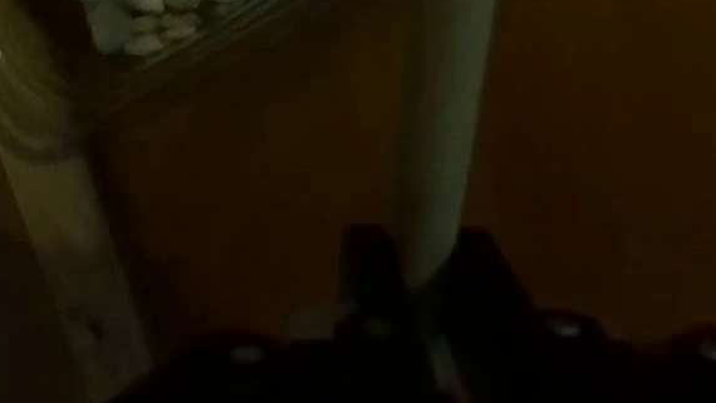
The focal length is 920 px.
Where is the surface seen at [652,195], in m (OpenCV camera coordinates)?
(0.086, -0.002, 0.285)

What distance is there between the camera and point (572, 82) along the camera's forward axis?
0.28 metres

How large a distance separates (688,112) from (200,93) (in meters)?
0.16

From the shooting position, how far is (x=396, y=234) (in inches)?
6.43

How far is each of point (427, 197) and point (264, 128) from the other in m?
0.17

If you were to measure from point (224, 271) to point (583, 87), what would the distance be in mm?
147

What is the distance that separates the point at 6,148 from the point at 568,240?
191 millimetres

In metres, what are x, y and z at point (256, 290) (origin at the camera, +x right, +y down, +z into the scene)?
(-0.038, 0.033, 0.343)

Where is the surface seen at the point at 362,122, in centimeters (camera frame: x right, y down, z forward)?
(0.1, -2.7, 30.8)

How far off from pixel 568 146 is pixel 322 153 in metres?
0.08

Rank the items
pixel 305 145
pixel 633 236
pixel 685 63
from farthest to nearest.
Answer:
pixel 305 145 → pixel 633 236 → pixel 685 63

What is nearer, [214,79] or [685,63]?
[685,63]

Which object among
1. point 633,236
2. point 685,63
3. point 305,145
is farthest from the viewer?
point 305,145

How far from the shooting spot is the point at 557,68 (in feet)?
0.92

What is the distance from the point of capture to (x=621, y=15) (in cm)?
27.1

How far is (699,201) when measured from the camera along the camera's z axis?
0.921 ft

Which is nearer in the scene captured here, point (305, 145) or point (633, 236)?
point (633, 236)

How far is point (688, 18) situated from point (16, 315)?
0.23 meters

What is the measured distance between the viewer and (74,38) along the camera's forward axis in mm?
310

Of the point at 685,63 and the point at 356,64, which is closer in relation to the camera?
the point at 685,63

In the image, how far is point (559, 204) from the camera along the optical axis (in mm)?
295

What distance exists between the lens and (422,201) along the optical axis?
158 mm

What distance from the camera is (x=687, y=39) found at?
0.27 metres
